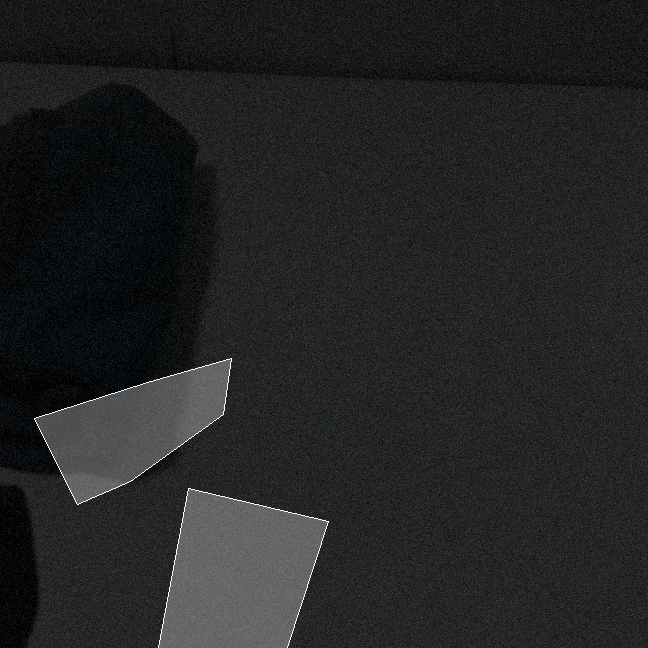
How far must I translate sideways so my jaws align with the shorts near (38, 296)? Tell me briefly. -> Best guess: 5.9 inches to the left.
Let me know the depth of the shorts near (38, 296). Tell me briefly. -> Close to 17.8 inches.
